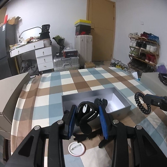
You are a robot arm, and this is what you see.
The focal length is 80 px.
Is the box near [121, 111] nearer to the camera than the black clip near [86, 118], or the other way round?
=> the black clip
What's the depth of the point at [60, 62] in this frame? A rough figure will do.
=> around 51 inches
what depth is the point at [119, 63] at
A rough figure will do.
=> around 74 inches
